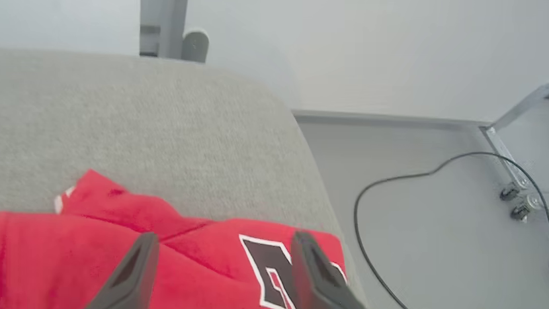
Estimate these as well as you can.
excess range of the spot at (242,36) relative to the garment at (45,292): 19.1 inches
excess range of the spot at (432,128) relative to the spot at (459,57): 8.1 inches
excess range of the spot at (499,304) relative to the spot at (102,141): 20.4 inches
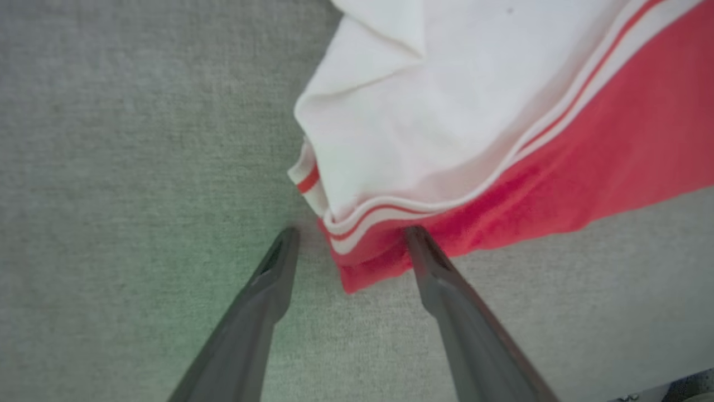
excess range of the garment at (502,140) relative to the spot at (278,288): 0.9 inches
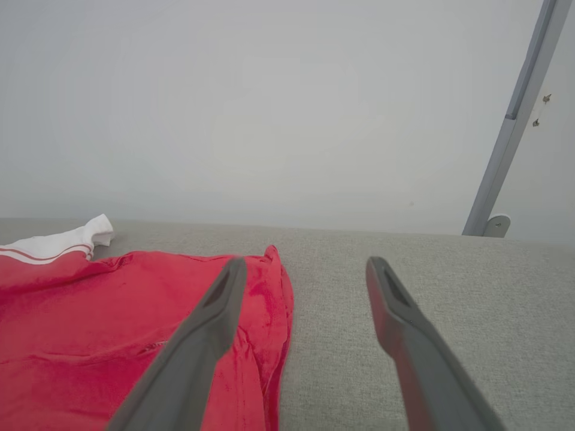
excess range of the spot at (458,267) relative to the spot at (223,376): 4.0 inches
